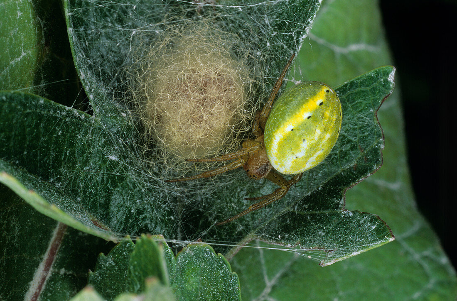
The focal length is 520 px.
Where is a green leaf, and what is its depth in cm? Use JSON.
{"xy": [335, 180], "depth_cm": 3.1}
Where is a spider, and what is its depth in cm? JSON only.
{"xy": [284, 138], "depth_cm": 3.1}
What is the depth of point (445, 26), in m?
0.044
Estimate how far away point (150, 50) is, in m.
0.034
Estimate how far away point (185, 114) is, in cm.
3.3
